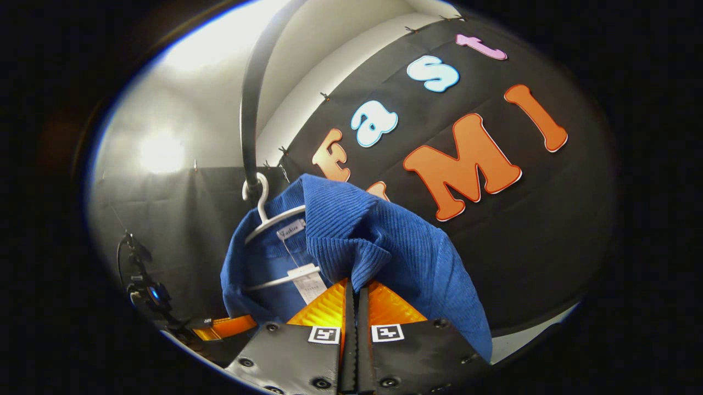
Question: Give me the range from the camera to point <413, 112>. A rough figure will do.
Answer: 61 centimeters

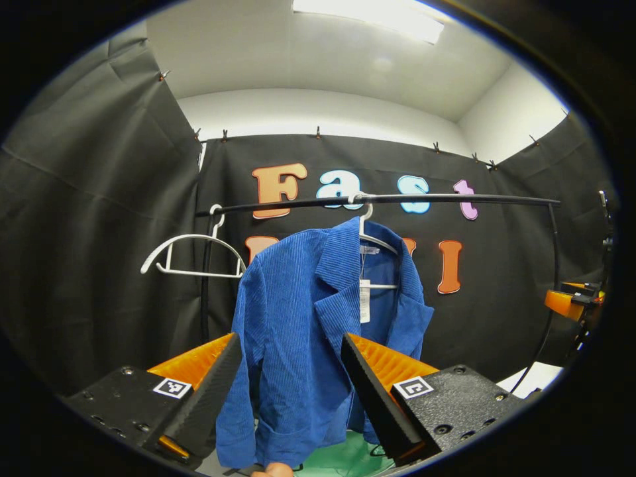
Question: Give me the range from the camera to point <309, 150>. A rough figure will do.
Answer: 105 centimeters

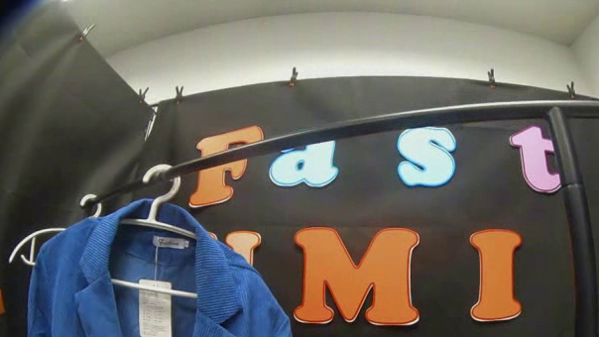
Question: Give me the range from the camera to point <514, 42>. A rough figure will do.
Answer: 228 centimeters

